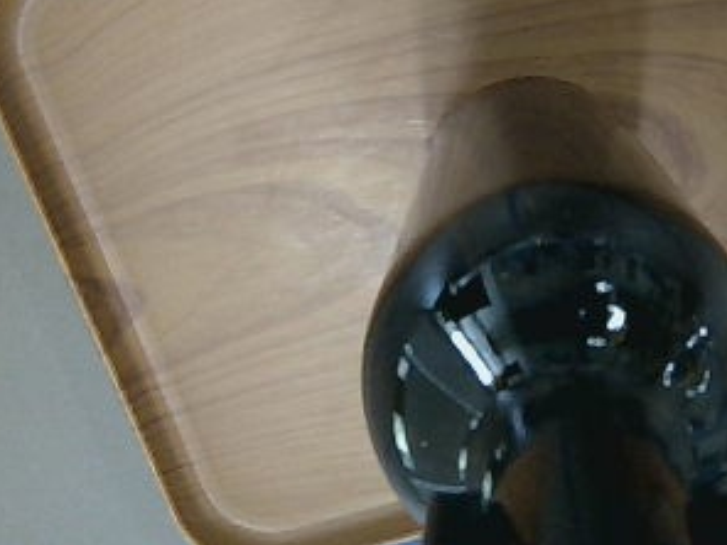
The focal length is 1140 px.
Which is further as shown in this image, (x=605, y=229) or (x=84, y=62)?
(x=84, y=62)

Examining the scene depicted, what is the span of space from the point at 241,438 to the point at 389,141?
0.392ft

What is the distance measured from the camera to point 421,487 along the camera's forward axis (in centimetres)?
19.6

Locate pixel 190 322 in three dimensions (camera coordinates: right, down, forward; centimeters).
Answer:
(-5.7, 1.6, 39.4)

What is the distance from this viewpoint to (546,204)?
197mm

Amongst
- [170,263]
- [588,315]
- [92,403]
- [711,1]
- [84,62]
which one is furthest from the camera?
[92,403]

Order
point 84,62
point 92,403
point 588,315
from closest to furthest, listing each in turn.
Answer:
point 588,315
point 84,62
point 92,403

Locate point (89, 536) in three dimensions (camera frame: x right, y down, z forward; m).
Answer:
(-0.096, 0.093, 0.432)

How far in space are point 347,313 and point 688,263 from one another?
0.207 metres

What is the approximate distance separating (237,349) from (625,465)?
10.11 inches

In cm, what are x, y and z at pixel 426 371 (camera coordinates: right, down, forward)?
(1.1, 1.7, 19.4)

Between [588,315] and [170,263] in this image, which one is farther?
[170,263]

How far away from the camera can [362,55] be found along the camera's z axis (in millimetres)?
354

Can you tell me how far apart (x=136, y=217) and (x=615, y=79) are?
16.1cm

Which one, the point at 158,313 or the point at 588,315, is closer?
the point at 588,315

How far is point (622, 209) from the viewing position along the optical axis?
195mm

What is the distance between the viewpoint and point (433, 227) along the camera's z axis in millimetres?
211

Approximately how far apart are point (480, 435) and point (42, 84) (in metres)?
0.234

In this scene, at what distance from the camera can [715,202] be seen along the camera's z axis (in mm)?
360

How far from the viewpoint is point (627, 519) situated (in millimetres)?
148

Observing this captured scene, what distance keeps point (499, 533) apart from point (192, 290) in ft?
0.840

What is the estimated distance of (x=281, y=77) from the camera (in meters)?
0.359

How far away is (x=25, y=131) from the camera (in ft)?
1.215
